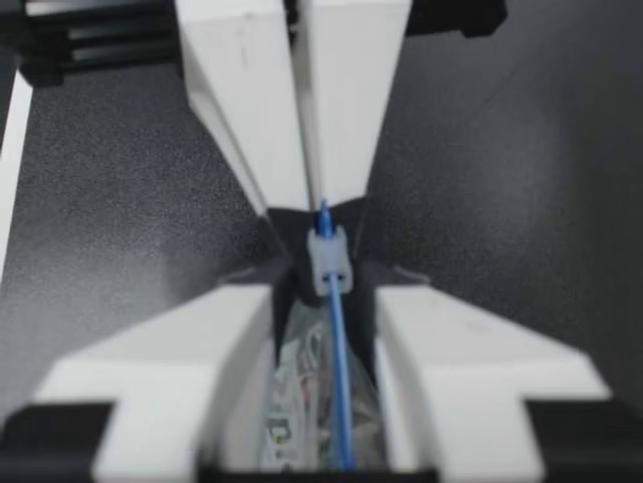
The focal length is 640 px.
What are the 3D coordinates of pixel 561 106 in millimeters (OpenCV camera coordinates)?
(129, -77, 339)

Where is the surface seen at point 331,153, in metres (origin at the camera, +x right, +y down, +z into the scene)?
(0.002, -0.019, 0.124)

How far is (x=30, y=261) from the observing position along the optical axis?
0.980 feet

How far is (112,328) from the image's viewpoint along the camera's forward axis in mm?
287

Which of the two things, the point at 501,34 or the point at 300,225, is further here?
the point at 501,34

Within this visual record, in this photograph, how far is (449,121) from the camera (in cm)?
33.4

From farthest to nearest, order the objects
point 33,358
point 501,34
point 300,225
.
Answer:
point 501,34 > point 33,358 > point 300,225

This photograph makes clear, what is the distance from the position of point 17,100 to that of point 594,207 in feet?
0.98

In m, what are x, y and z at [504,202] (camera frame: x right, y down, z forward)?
(0.092, -0.024, 0.317)

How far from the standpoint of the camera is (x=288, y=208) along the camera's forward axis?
0.13 m

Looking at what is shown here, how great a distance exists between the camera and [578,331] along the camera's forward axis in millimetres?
293

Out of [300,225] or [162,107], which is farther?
[162,107]

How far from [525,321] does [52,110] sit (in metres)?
0.26

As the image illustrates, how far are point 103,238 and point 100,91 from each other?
3.32 inches

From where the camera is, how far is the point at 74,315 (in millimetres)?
289

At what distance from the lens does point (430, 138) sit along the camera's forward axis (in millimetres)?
330

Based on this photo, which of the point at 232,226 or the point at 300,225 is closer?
the point at 300,225

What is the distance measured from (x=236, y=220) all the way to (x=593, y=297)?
0.17 meters

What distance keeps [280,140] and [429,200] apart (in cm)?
20.4

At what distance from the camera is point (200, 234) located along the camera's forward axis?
0.30 m

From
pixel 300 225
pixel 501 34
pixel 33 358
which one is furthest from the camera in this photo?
pixel 501 34

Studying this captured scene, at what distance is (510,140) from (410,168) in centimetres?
5.6

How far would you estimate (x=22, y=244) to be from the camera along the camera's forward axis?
0.30 m
